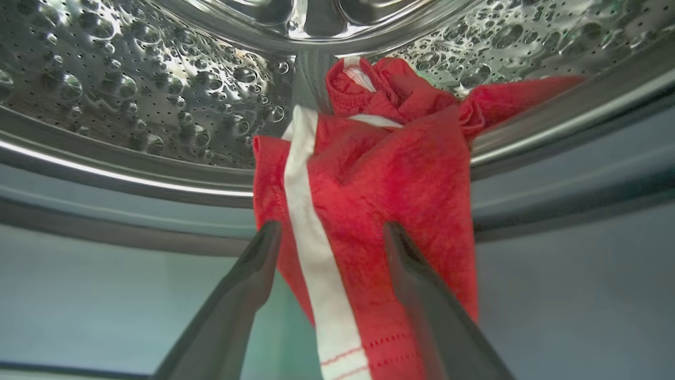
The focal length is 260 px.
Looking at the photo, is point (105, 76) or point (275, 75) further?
point (275, 75)

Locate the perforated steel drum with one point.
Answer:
(132, 79)

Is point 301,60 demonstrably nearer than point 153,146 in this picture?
No

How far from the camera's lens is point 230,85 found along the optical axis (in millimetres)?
258

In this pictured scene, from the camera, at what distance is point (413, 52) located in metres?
0.28

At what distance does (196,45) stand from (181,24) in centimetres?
2.9

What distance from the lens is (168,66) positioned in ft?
0.76

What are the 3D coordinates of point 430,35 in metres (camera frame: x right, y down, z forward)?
(0.099, -0.179, 0.271)

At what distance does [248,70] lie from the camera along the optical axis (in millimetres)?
277

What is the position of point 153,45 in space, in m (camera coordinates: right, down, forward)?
(-0.171, -0.146, 0.230)

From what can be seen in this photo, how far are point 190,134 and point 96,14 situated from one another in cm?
13.0

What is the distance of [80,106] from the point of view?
7.10 inches

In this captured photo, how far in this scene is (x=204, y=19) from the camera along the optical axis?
27.7cm

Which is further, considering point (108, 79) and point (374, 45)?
point (374, 45)

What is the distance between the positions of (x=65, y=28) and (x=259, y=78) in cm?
15.8

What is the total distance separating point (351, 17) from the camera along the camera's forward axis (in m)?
0.29

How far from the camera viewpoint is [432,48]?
263 mm

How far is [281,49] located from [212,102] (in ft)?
0.40
